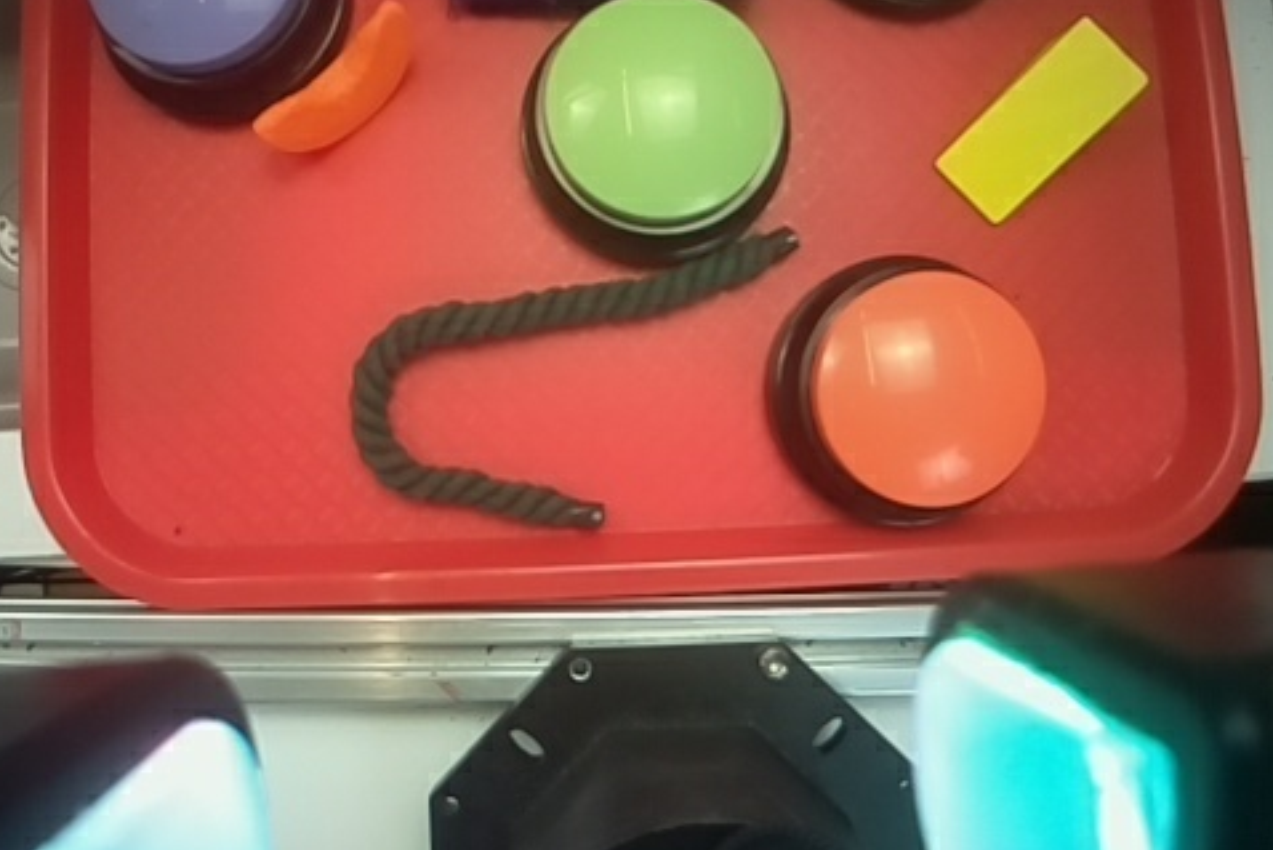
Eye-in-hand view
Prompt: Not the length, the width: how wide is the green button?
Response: 8.3 cm

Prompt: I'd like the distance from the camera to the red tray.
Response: 29.3 cm

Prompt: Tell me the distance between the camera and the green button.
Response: 26.9 cm

